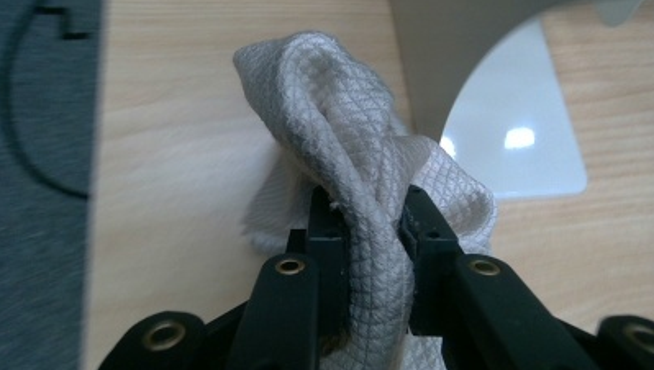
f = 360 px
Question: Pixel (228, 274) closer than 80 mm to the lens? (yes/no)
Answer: No.

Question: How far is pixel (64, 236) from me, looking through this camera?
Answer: Approx. 73.1 cm.

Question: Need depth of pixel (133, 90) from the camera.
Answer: Approx. 16.0 cm.

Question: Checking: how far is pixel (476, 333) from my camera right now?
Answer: Approx. 6.1 cm.

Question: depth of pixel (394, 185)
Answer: Approx. 9.0 cm.

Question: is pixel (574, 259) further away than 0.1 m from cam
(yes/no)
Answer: Yes.

